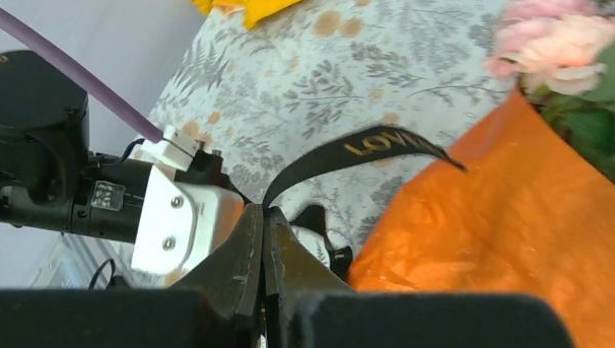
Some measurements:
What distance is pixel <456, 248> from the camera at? Somewhere near 35.4 cm.
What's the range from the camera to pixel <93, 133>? Pixel <93, 133> sits about 73.5 cm away.
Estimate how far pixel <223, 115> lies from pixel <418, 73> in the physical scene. 28.5 cm or so.
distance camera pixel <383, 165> I'd estimate 47.8 cm.
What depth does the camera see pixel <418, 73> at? 48.4 cm from the camera.
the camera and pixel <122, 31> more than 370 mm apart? Yep
